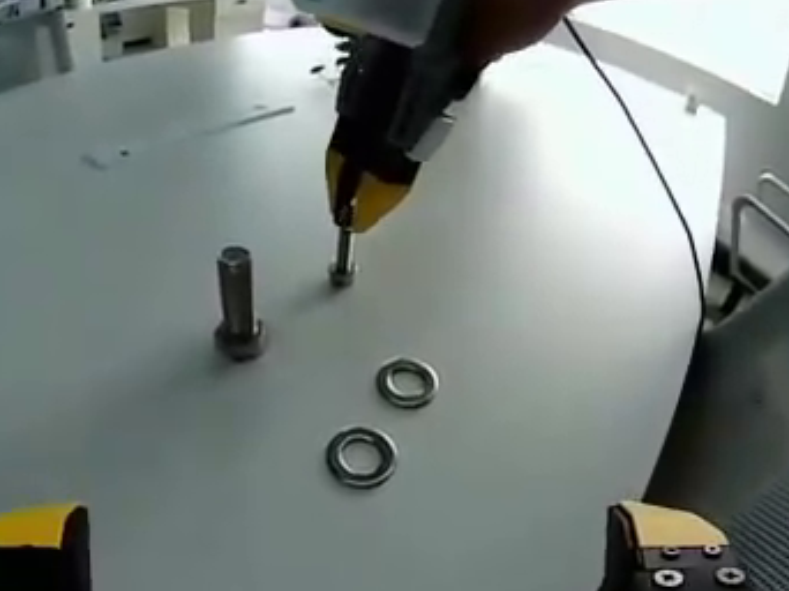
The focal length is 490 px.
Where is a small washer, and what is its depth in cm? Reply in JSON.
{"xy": [356, 435], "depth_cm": 25.1}
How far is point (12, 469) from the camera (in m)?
0.212
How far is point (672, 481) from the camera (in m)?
0.236
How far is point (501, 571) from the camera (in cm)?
19.3
